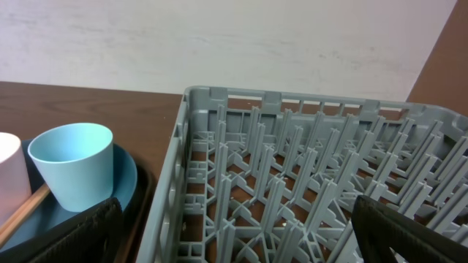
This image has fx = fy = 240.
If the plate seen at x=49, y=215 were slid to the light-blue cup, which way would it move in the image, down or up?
up
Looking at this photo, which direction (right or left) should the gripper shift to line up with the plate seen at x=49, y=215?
left
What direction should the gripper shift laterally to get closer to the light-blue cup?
left
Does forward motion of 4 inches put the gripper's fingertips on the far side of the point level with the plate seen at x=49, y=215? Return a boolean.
False
